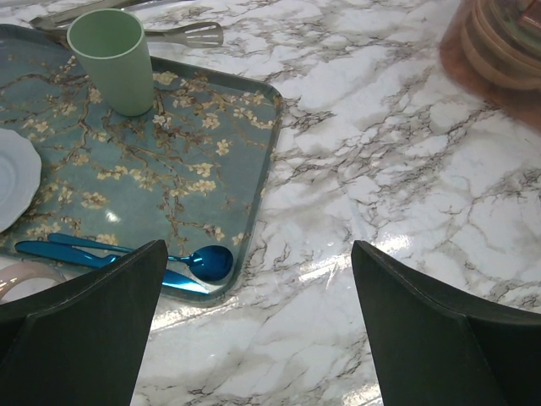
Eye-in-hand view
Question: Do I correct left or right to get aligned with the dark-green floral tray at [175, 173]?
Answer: Left

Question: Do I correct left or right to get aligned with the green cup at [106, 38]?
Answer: Left

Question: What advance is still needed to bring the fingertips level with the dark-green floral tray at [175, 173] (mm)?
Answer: 212mm

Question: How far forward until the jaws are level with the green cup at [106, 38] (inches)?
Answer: 12in

